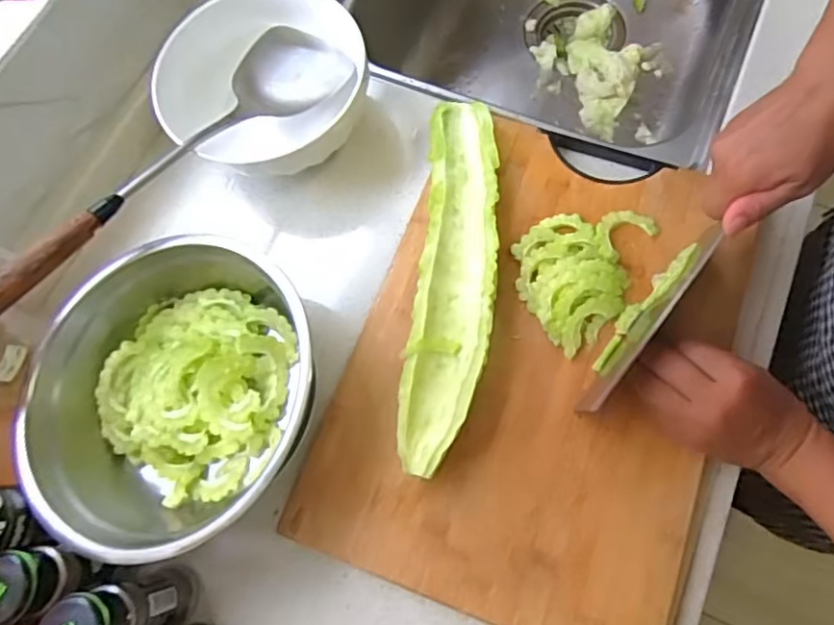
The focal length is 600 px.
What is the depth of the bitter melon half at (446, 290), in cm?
47.9
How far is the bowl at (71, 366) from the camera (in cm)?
42.6
